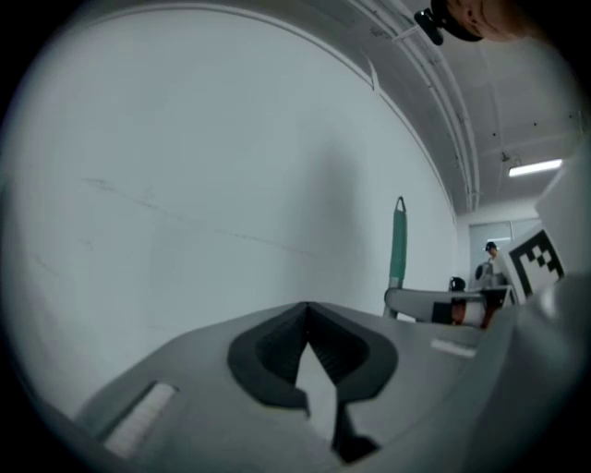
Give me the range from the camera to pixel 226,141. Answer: 18.5 cm from the camera.
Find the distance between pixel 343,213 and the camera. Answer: 29.7 cm.
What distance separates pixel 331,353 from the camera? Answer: Roughly 8.9 cm.
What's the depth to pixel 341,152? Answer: Somewhere near 31.1 cm.
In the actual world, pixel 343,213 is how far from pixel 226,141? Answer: Best guess: 26.1 cm.
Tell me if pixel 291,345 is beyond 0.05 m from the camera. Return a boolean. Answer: True
